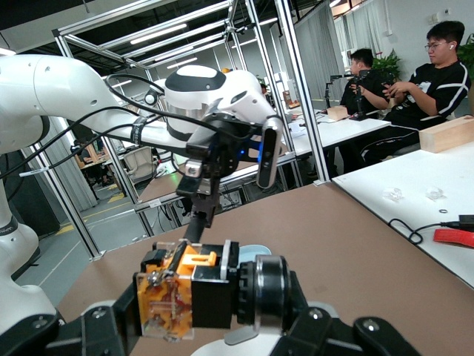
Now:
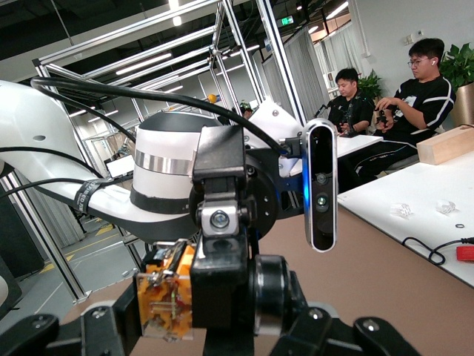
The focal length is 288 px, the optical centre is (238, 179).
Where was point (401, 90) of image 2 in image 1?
[416, 74]
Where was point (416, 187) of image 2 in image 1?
[412, 173]
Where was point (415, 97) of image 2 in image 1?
[429, 83]
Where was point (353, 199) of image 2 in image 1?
[352, 181]
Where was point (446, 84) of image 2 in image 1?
[462, 71]
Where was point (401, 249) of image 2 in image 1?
[386, 229]
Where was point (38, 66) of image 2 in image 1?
[57, 36]
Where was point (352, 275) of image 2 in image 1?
[338, 249]
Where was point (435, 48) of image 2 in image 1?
[455, 31]
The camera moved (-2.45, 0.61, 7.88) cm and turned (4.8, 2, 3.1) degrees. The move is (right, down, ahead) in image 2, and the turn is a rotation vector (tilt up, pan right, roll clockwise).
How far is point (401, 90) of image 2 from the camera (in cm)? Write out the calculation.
In image 1: (416, 74)
Lens distortion: small
With the camera's turn undone = (416, 74) rotated by (-4.8, -2, -3.1) degrees = (393, 94)
Shift in x = 393 - 401 = -8 px, too small to triangulate
Depth by eye: about 242.2 cm
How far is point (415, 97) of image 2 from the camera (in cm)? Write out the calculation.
In image 1: (429, 83)
Lens distortion: small
With the camera's turn undone = (429, 83) rotated by (-4.8, -2, -3.1) degrees = (406, 102)
Shift in x = 406 - 415 = -9 px, too small to triangulate
Depth by eye: about 222.7 cm
